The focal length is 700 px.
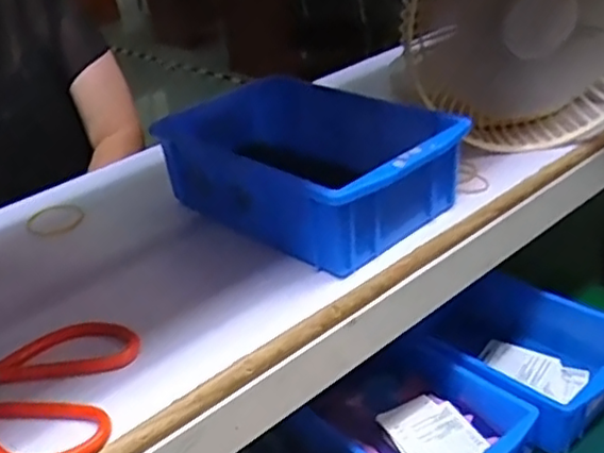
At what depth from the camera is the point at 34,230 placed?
1.713ft

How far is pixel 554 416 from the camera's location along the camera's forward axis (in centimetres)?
53.8

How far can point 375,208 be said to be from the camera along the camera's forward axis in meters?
0.427

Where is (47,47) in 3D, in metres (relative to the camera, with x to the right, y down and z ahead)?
(-0.354, -0.249, 0.965)

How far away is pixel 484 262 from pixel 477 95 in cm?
20.6

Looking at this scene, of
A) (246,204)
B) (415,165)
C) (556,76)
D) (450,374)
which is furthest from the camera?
(556,76)

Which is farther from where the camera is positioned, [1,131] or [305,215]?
[1,131]

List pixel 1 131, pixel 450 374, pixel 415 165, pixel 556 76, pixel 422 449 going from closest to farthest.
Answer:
pixel 415 165 < pixel 422 449 < pixel 450 374 < pixel 556 76 < pixel 1 131

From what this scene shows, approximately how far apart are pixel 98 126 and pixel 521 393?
0.706m

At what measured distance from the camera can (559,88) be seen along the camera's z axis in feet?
2.183

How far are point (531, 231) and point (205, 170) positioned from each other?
256 mm

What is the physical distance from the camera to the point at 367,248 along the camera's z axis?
17.16 inches

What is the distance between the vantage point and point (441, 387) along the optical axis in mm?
598

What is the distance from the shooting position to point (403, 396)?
616mm

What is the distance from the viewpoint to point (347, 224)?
41.3 cm

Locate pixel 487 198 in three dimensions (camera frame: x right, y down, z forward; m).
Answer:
(0.134, -0.020, 0.506)

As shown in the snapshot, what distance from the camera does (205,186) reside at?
0.501 m

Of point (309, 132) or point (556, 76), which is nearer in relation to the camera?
point (309, 132)

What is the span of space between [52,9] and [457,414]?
0.757m

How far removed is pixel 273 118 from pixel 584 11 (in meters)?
0.283

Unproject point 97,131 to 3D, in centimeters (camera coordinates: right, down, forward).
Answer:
(-29.7, -13.8, 100.6)

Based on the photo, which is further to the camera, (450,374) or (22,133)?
(22,133)

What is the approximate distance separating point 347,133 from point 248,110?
81 mm
